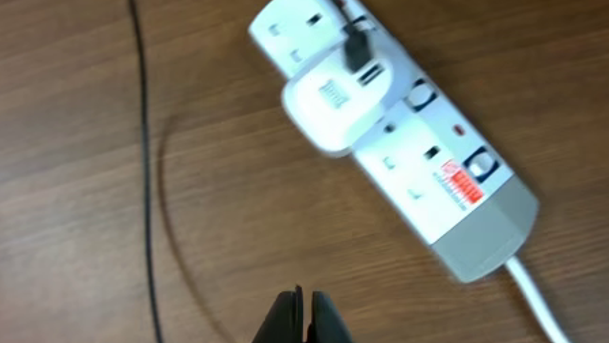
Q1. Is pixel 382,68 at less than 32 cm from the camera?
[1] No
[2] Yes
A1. 2

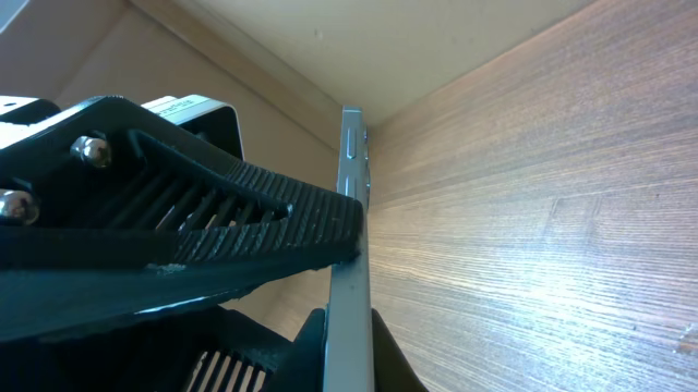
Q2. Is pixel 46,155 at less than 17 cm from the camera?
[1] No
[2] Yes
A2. 2

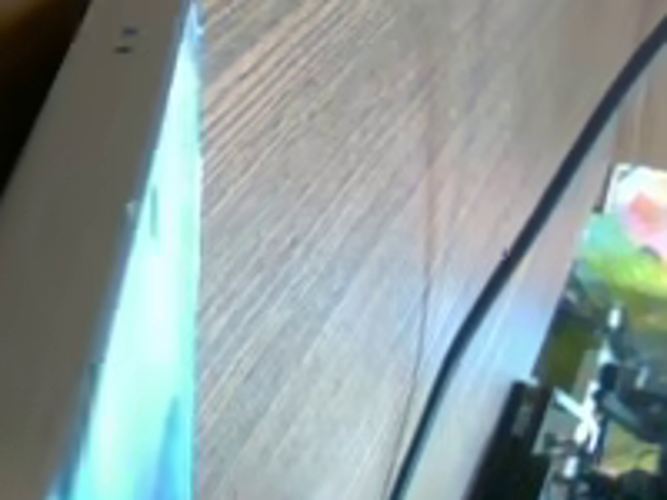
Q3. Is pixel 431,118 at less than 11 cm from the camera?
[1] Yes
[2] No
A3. 2

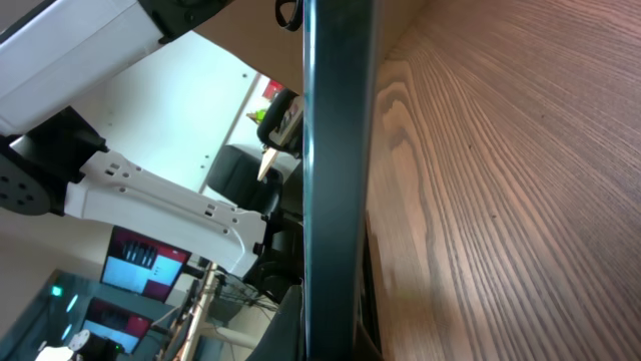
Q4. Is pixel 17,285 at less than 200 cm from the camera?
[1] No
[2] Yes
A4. 1

